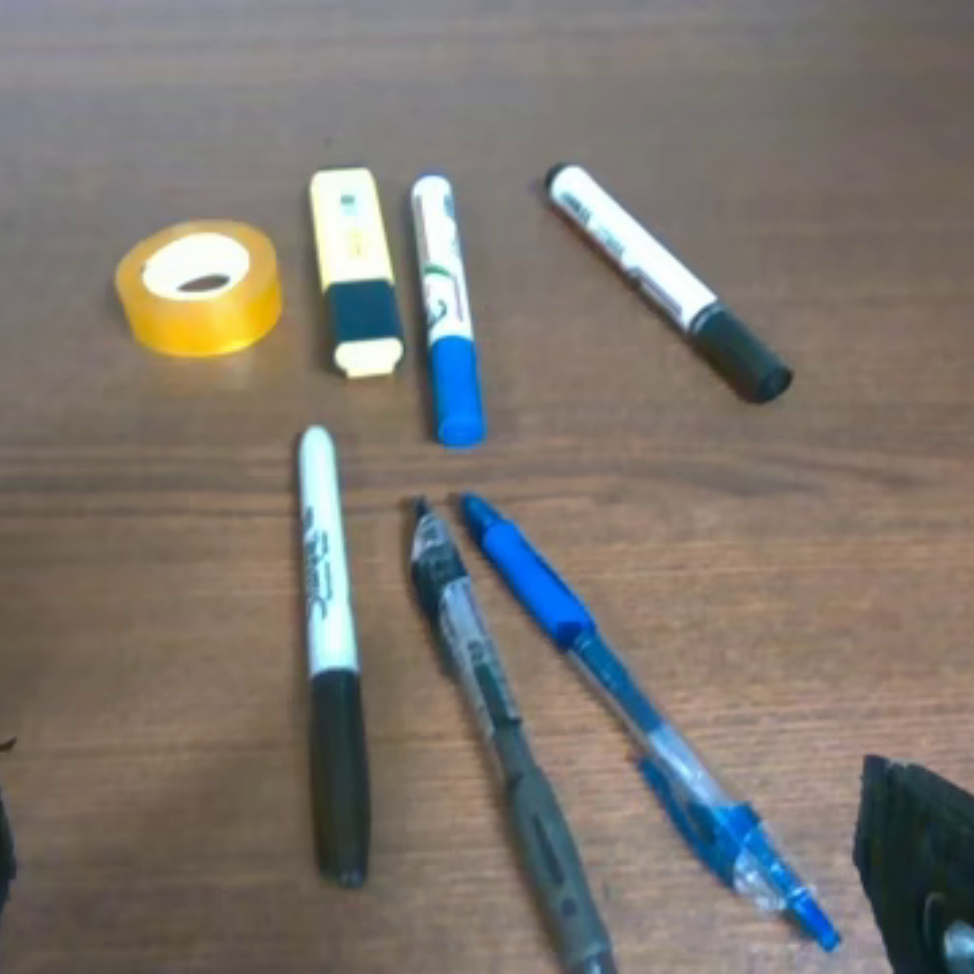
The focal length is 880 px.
### If I tell you to grab whichever is farther right in the image, which do you take, the roll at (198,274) or the black cap at (723,339)?
(A) the black cap
(B) the roll
A

### If you push the black cap at (723,339) toward the centre of the photo, on which side of it are you, left or right?
(A) right
(B) left
A

